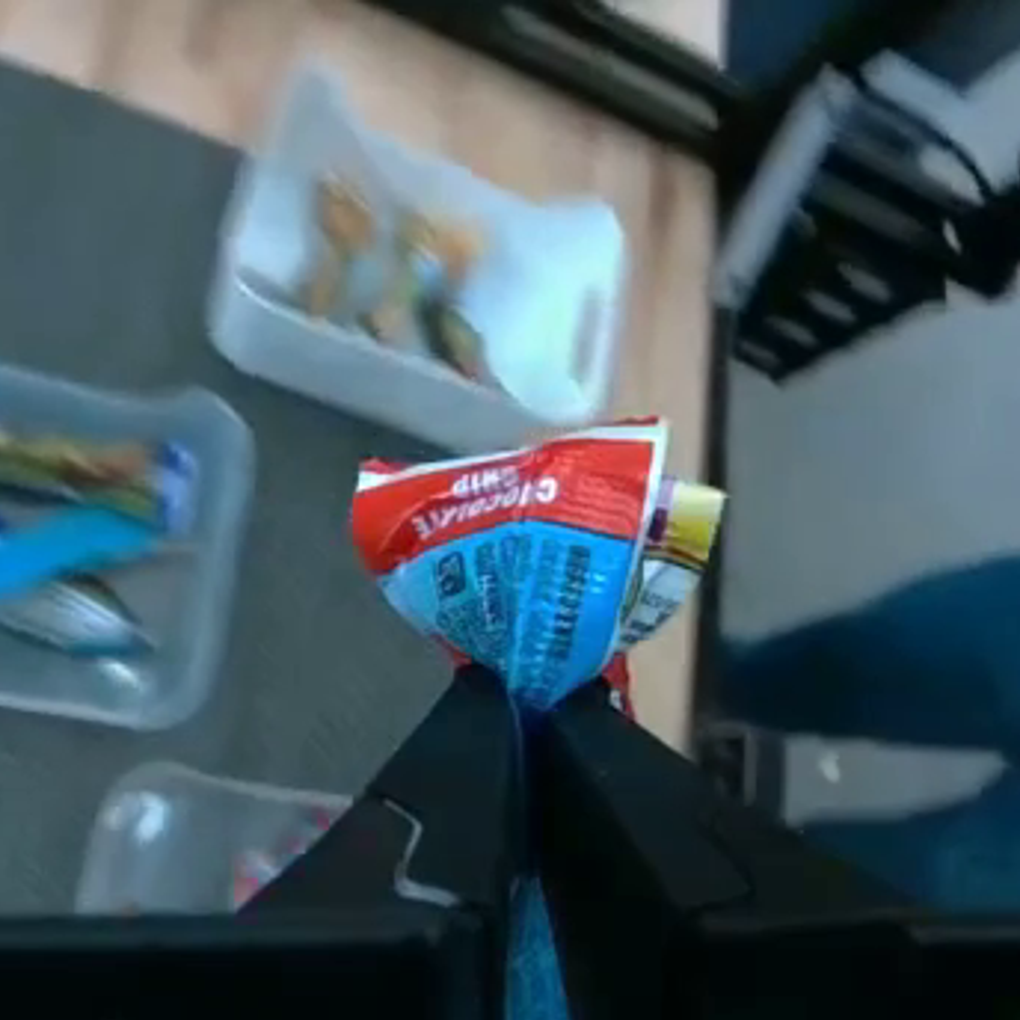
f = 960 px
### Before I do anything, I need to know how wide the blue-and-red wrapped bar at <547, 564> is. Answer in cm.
Best guess: 3.6 centimetres.

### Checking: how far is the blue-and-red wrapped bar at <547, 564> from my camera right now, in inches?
Close to 3.8 inches.

